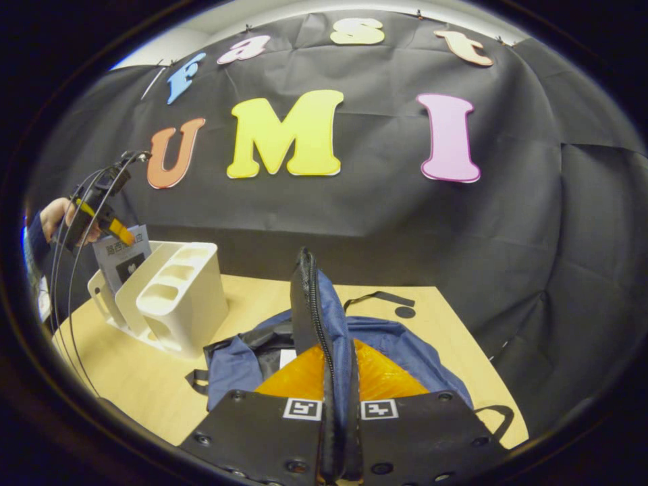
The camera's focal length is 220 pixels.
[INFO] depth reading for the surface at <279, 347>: 363mm
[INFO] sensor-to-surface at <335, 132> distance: 537mm
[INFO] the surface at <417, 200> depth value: 536mm
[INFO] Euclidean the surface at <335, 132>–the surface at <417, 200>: 303mm
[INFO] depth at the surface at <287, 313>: 492mm
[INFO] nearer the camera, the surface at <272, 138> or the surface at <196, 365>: the surface at <196, 365>
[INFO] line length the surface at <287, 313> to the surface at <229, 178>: 487mm
